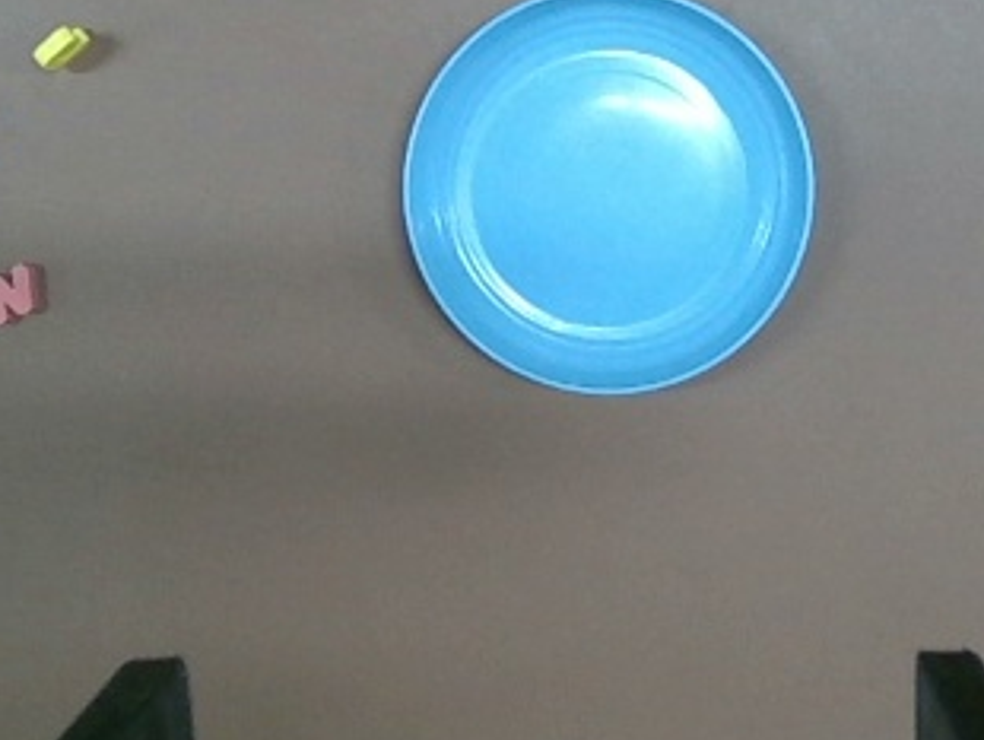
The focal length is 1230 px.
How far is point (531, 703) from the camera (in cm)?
64.3
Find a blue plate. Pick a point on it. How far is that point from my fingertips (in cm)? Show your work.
Where the fingertips would meet: at (557, 671), depth ≈ 16.4 cm
Blue plate: at (607, 154), depth ≈ 61.2 cm
Forward = object depth - fingertip depth = 61.2 - 16.4 = 44.8 cm
Right of the fingertips ≈ -0.4 cm
Down from the fingertips ≈ -9.5 cm
Total distance = √(forward² + right² + down²) = √(44.8² + (-0.4)² + (-9.5)²) = 45.8 cm
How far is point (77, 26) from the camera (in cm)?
60.6
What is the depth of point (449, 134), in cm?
59.9
